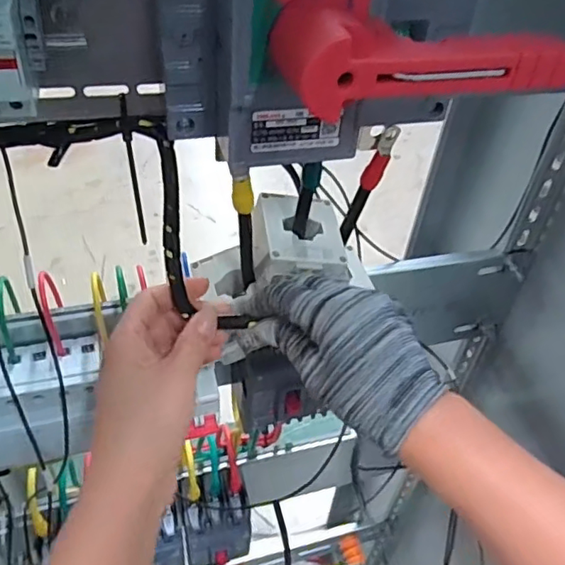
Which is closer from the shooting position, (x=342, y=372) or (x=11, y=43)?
(x=11, y=43)

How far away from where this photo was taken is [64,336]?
0.467 metres

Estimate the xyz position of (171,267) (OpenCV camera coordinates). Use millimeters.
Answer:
(-75, -11, 386)

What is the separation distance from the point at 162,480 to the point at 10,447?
0.169 metres

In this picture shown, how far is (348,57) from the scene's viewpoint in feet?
0.712

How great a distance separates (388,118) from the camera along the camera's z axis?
368 millimetres

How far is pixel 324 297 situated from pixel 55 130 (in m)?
0.199

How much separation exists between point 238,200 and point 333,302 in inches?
3.59

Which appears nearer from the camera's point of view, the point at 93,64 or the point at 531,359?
the point at 93,64

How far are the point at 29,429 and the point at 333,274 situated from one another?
0.839 feet

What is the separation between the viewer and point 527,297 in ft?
1.933

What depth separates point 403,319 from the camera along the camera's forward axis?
1.223ft

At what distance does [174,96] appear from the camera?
0.998 feet

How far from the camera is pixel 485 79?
0.246m

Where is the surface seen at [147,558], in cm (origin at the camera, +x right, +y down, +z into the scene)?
(-7.3, 15.0, 32.5)

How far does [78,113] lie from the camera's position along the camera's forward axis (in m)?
0.341

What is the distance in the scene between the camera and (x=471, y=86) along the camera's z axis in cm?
24.8

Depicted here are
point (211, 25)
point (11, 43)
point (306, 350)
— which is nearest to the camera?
point (11, 43)

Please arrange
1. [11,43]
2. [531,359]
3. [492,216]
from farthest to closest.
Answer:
[492,216], [531,359], [11,43]

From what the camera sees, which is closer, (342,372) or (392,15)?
(392,15)

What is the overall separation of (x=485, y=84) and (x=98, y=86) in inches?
8.81

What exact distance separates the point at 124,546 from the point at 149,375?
92mm

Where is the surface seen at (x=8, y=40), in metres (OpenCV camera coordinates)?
(-0.122, -0.108, 0.244)
